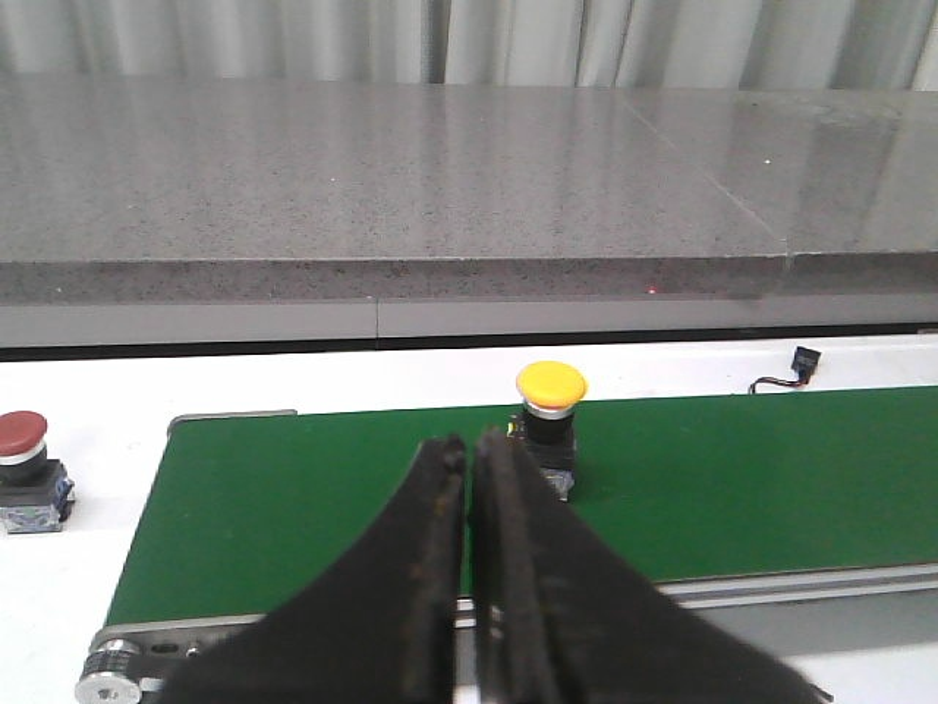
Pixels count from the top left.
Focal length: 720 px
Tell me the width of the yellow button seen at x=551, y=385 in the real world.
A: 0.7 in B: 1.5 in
B
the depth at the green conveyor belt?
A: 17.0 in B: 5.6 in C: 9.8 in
A
